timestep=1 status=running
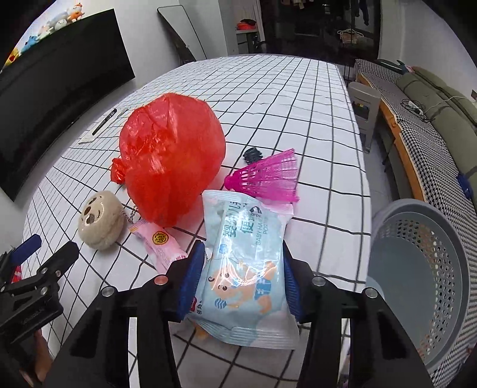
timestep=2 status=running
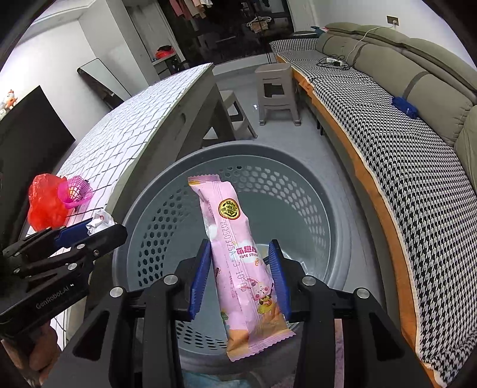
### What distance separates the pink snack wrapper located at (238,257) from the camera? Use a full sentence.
The pink snack wrapper located at (238,257) sits 4.0 inches from the camera.

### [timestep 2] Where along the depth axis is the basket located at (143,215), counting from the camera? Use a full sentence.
The distance between the lens and the basket located at (143,215) is 9.3 inches.

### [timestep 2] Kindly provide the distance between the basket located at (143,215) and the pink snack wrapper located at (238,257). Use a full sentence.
The basket located at (143,215) and the pink snack wrapper located at (238,257) sit about 7.6 inches from each other.

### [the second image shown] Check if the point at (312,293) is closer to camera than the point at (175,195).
yes

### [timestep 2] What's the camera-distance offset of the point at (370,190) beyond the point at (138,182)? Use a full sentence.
Behind the point at (138,182), at a greater camera distance, sits the point at (370,190), by 10.5 inches.

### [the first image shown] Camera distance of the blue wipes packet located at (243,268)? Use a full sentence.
Seen from the camera, the blue wipes packet located at (243,268) lies at a depth of 3.9 inches.

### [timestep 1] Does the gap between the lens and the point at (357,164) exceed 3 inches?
yes

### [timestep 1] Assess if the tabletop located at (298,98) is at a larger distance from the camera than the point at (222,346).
yes

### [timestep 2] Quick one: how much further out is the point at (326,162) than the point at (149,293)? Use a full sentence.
Behind the point at (149,293), at a greater camera distance, sits the point at (326,162), by 40.3 inches.

